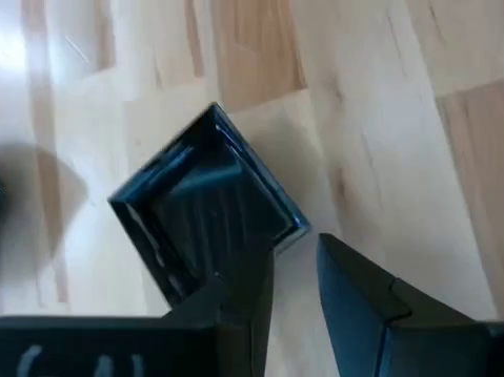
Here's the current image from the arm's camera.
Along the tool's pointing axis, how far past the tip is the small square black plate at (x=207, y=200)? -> Projected onto the approach axis, the distance from the fingertips to the small square black plate at (x=207, y=200) comes to 1.3 in.
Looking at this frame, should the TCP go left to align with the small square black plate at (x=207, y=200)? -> Yes.
